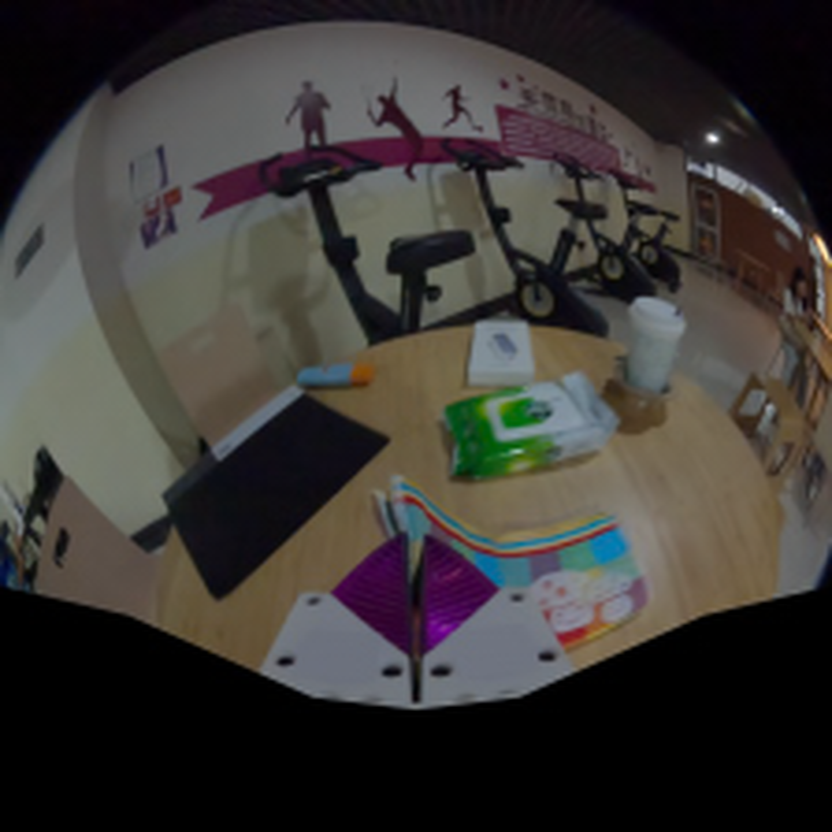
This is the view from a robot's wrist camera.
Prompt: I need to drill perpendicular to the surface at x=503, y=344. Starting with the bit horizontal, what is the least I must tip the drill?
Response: approximately 87 deg

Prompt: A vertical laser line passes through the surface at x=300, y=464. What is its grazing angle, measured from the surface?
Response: approximately 87 deg

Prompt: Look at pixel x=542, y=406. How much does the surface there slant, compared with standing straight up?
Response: approximately 86 deg

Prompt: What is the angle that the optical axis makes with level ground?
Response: approximately 39 deg

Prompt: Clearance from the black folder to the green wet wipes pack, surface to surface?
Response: approximately 0.082m

